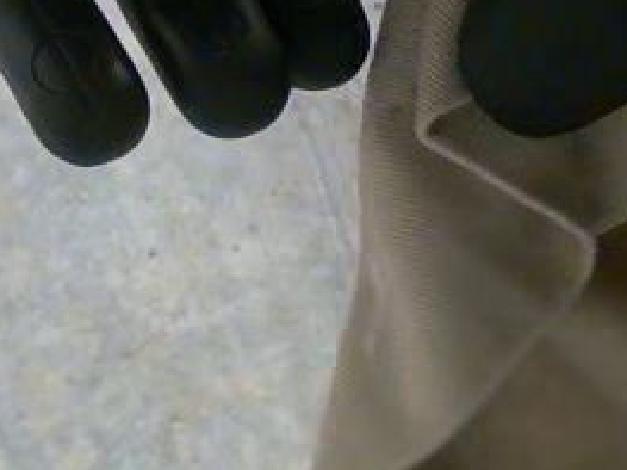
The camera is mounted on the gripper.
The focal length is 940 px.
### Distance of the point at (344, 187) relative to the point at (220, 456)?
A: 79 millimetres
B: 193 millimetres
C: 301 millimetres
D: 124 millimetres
B: 193 millimetres

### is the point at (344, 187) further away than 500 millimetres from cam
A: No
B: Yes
B: Yes

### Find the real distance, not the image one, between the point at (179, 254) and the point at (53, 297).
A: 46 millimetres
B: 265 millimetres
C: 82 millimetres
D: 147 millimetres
C: 82 millimetres

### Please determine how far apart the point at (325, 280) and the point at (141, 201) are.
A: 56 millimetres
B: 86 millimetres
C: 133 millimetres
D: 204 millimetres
C: 133 millimetres

